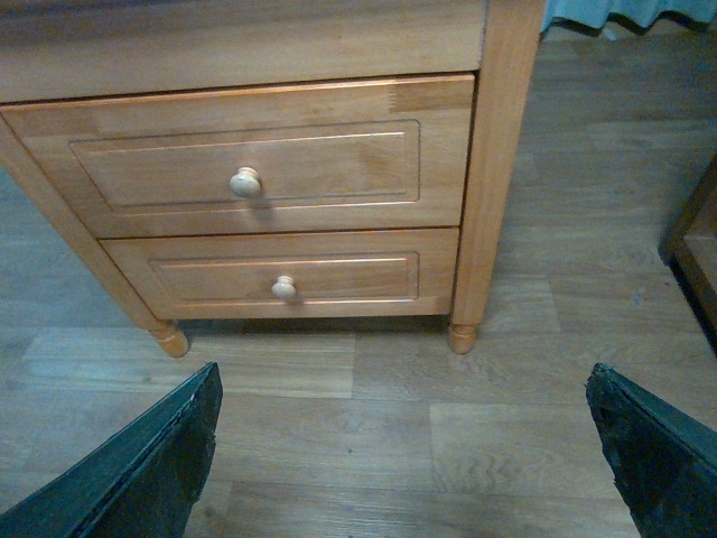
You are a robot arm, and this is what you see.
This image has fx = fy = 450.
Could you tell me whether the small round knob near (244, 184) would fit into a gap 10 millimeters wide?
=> nope
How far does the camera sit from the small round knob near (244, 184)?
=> about 372 millimeters
